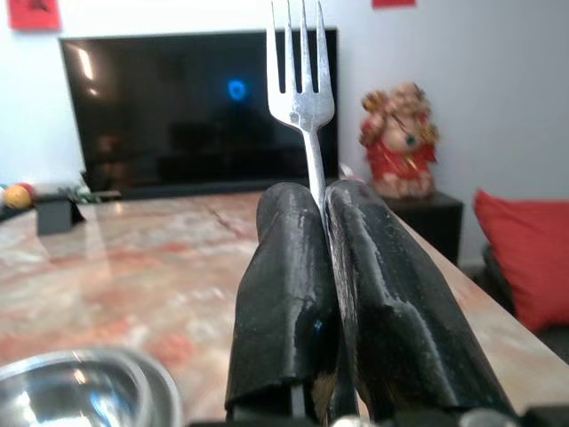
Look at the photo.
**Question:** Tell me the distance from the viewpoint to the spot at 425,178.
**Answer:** 1483 mm

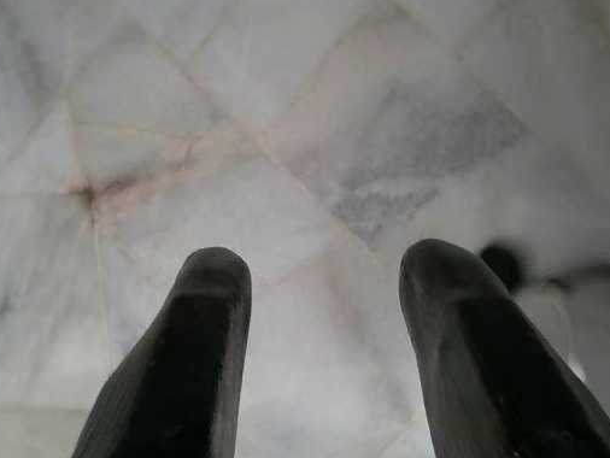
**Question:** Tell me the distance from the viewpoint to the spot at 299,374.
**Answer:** 656 mm

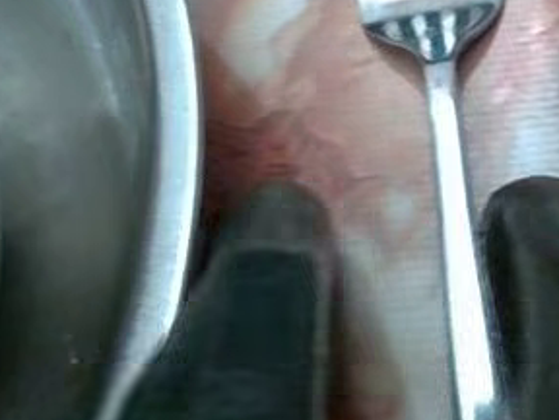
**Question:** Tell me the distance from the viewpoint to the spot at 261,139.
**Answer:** 118 mm

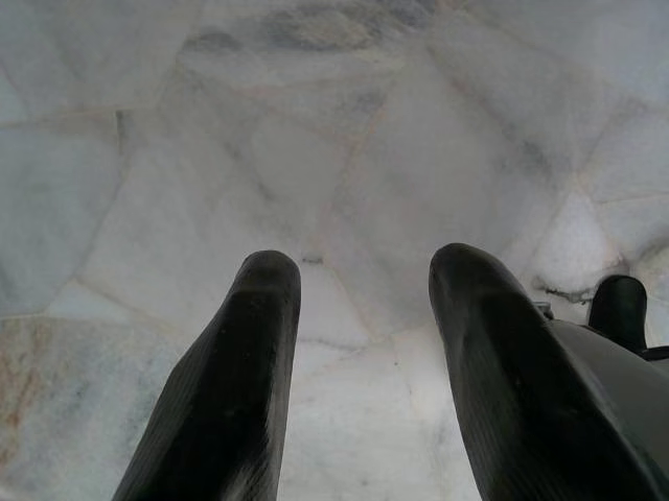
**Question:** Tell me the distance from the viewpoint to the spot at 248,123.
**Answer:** 651 mm

